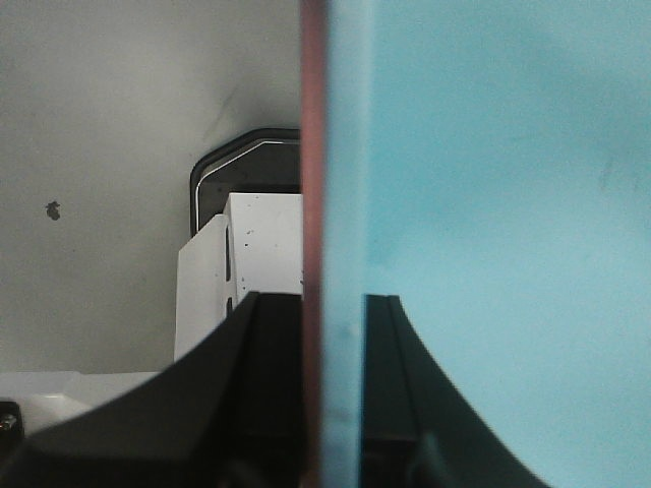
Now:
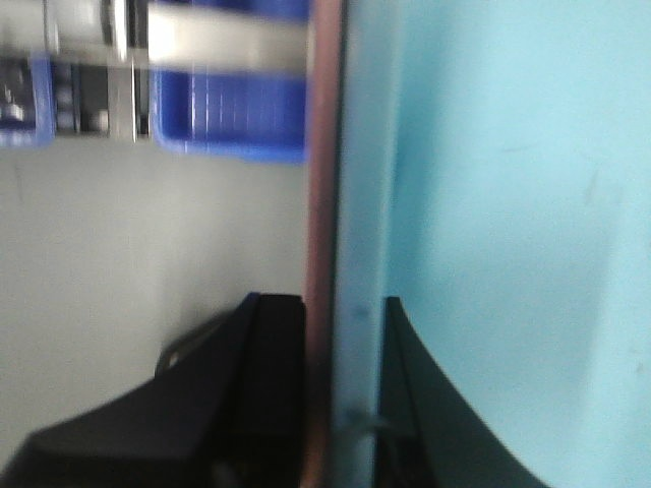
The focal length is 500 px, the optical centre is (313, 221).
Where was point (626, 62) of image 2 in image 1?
out of view
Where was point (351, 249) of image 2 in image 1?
moved
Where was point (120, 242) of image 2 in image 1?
[116, 19]
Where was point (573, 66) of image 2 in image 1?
out of view
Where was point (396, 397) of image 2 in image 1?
on the gripper
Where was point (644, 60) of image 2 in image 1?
out of view
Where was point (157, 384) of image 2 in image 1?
on the gripper
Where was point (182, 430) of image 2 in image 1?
on the gripper
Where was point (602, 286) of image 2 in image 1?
out of view
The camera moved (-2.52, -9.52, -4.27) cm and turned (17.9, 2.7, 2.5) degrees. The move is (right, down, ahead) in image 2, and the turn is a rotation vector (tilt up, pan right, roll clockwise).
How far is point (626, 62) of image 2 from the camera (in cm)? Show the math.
Match in image 1: out of view, so can't triangulate
Depth by eye ≈ 18.5 cm
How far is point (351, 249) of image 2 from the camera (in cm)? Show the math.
Match in image 1: it moved, so can't triangulate
Depth by eye ≈ 8.9 cm
